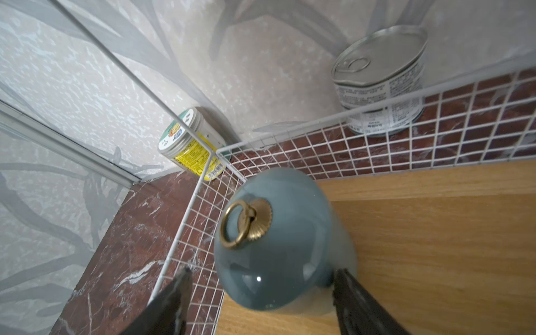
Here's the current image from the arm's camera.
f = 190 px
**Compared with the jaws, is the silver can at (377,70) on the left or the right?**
right

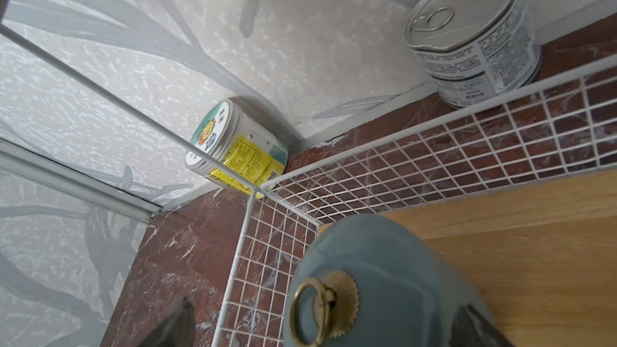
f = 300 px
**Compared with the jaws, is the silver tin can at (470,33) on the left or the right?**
right

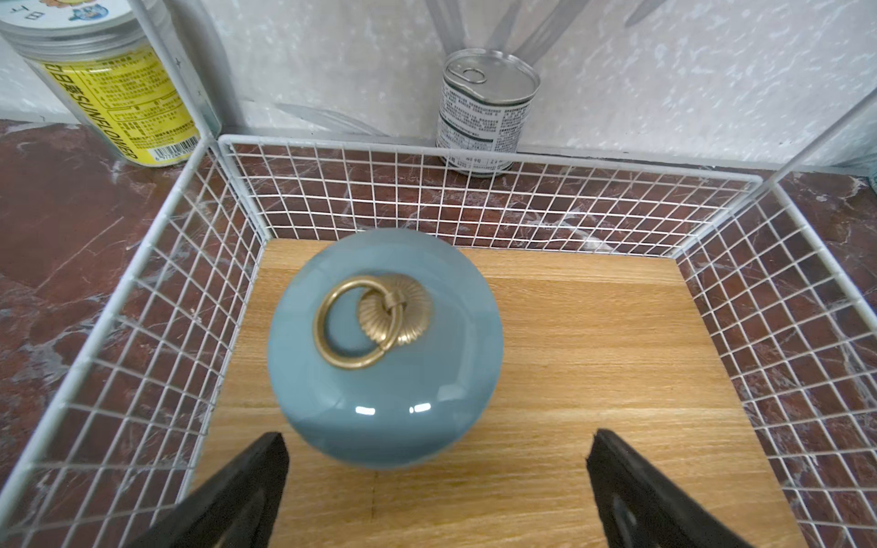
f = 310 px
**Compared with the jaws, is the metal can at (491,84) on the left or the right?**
right

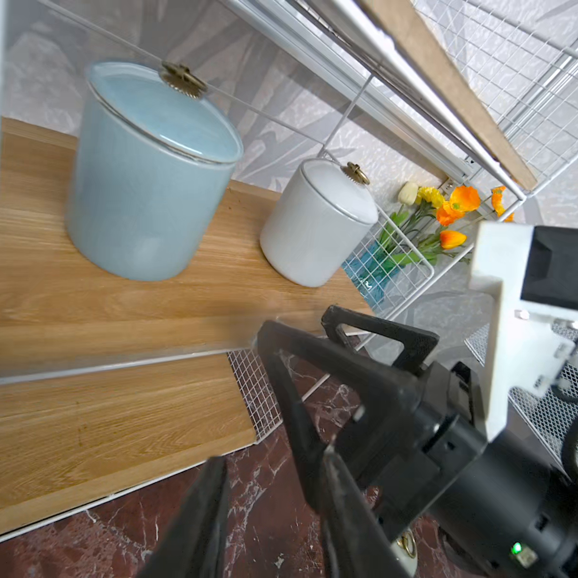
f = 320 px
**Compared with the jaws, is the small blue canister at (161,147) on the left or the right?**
left

